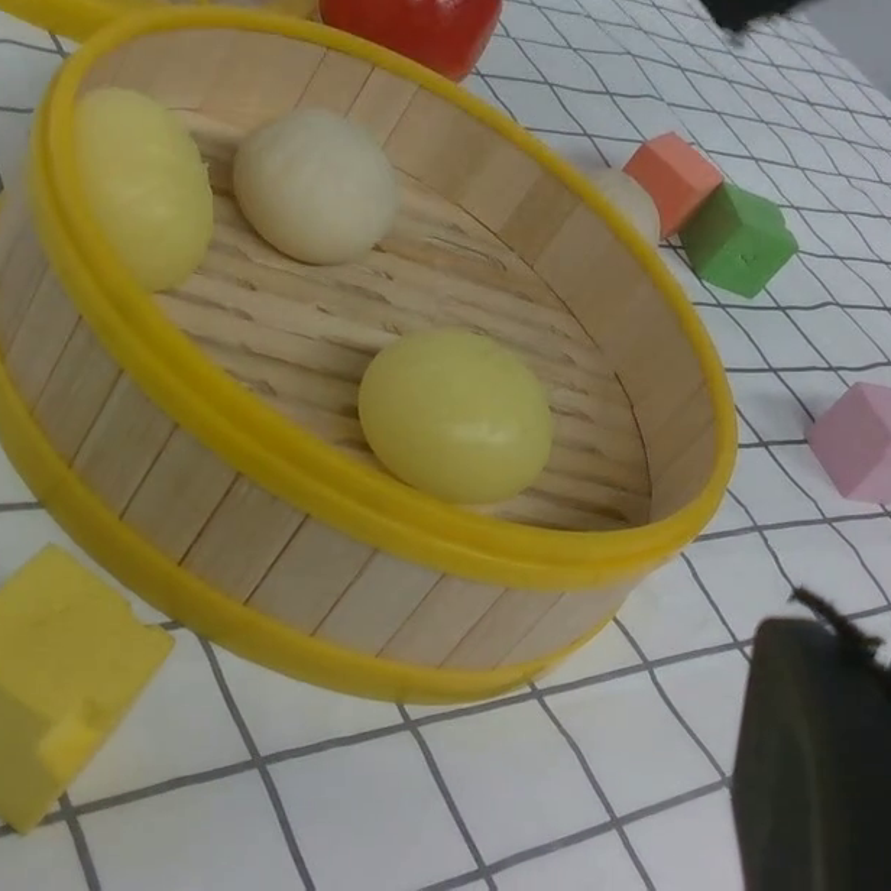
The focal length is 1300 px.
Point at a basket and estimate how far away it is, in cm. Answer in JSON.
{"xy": [168, 397], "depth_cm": 28.7}
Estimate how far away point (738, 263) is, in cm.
59.8
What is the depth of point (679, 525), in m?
0.344
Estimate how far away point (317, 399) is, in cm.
36.2
